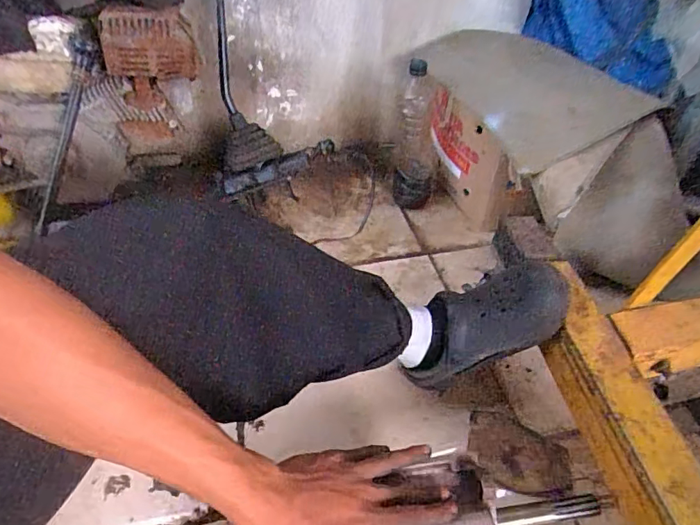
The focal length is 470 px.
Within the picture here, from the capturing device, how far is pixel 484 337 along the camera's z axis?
65.4cm

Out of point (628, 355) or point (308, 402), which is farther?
point (308, 402)

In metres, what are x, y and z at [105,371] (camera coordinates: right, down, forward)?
(-0.144, 0.064, 0.279)

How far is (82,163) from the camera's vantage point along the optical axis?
2.682 feet

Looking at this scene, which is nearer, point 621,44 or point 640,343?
point 640,343

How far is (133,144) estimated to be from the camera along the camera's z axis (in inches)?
33.60

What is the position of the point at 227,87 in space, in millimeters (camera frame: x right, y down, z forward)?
(-239, -342, 925)

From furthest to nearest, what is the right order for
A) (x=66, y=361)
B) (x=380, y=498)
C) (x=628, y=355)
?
(x=628, y=355) → (x=380, y=498) → (x=66, y=361)

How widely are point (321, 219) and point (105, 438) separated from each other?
0.784m

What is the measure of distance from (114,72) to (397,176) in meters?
0.574

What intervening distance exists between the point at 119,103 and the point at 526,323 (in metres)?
0.739

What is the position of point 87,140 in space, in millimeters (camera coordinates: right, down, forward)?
(-450, -209, 815)

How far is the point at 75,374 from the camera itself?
26.8 cm

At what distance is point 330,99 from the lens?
1163 mm

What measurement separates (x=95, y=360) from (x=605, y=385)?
550 millimetres

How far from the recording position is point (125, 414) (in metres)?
0.290

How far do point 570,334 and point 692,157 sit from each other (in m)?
0.821

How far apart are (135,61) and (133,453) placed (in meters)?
0.652

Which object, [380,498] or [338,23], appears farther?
[338,23]

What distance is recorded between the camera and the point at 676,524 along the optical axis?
1.475ft

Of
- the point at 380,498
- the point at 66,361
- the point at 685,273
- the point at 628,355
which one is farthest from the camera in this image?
the point at 685,273

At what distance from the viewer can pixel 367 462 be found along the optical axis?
0.416m

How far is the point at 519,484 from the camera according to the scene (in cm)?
63.7
